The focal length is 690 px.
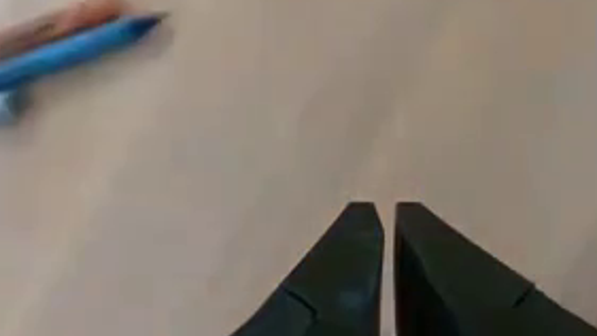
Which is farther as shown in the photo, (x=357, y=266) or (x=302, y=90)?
(x=302, y=90)

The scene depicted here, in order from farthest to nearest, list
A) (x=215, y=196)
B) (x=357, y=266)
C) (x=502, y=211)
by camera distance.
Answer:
1. (x=215, y=196)
2. (x=502, y=211)
3. (x=357, y=266)

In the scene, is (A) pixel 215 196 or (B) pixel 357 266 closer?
(B) pixel 357 266

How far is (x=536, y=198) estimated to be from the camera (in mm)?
189

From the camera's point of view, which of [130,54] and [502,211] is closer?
[502,211]

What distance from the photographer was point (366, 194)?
7.97 inches

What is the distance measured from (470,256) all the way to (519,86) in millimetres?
123

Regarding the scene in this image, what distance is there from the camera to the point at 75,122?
0.231 meters

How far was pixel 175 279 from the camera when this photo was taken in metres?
0.216

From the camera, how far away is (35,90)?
236mm

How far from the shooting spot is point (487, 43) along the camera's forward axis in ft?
0.646

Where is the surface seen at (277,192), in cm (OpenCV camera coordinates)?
(-0.6, 0.7, 21.0)

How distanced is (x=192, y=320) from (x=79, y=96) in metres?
0.083

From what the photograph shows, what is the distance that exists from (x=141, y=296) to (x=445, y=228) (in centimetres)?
14.6

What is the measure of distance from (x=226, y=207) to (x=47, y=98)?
0.075 m

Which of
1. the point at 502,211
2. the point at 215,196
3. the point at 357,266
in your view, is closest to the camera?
the point at 357,266

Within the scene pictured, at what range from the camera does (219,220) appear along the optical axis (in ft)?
0.702

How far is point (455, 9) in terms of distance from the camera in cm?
20.0

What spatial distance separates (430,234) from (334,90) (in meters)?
0.123

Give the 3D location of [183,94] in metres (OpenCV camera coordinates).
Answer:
(-0.036, -0.024, 0.221)

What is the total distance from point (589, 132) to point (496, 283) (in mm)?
128

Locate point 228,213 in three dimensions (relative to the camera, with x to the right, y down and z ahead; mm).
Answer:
(-21, 14, 213)

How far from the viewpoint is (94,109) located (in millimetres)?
230
